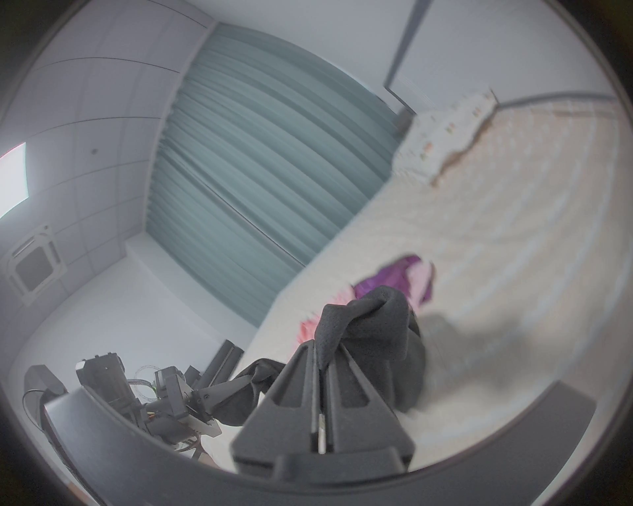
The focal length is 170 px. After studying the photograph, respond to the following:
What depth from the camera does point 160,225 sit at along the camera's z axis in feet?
6.98

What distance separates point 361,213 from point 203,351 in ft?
9.53

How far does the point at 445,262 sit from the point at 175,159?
2673 millimetres

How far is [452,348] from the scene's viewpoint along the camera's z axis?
0.597ft

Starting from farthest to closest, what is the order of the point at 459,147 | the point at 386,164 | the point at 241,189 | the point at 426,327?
the point at 241,189 > the point at 386,164 > the point at 459,147 > the point at 426,327

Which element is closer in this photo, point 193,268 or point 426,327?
point 426,327

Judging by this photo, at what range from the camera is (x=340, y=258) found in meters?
0.88

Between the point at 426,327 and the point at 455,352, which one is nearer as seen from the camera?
the point at 455,352

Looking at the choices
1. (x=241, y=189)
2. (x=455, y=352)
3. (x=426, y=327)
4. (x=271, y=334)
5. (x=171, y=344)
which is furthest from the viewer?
(x=171, y=344)

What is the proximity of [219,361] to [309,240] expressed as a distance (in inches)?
84.51

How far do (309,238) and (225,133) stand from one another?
1.41 meters

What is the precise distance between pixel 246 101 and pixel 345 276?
1.80m

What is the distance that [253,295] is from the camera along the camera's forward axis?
2.35 meters

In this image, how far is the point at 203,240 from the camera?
81.55 inches

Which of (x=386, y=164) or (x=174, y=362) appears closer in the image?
(x=386, y=164)

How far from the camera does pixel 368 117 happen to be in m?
1.17

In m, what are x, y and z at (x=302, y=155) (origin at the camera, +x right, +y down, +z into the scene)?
(-0.125, -0.882, 1.403)

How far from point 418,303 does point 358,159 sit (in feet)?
4.62

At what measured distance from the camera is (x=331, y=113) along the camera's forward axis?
1.20 meters

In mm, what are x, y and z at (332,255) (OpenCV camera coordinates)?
(99, 10, 1065)

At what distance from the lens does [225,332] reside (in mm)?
2318

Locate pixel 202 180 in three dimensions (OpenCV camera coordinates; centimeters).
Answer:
(-132.3, -84.6, 166.6)

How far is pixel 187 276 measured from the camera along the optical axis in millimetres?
2421
